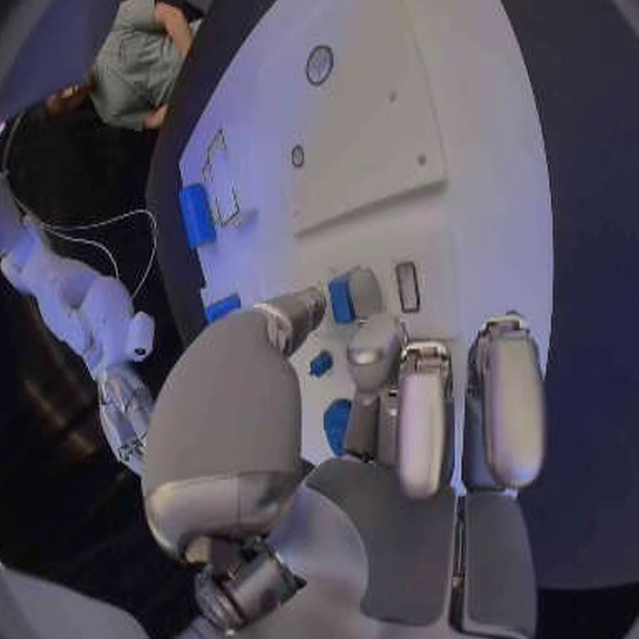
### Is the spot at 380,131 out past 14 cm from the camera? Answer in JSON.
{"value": false}

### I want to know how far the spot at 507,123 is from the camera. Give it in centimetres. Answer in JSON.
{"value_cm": 6.5}

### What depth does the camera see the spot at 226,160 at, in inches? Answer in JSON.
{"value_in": 6.8}

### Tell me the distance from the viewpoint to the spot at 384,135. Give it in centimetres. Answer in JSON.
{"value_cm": 9.9}

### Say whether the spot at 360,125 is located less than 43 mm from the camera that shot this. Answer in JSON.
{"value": false}

